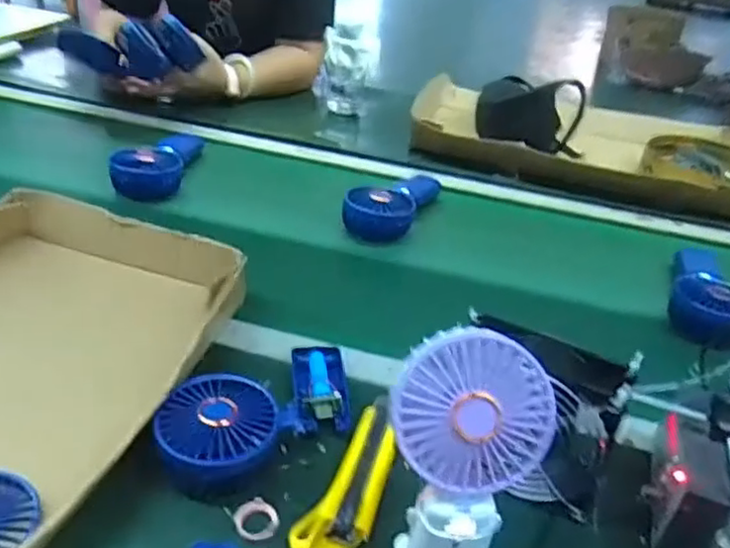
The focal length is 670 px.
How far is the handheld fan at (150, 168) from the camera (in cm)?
89.9
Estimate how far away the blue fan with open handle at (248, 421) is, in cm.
51.8
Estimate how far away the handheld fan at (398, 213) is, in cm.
86.0
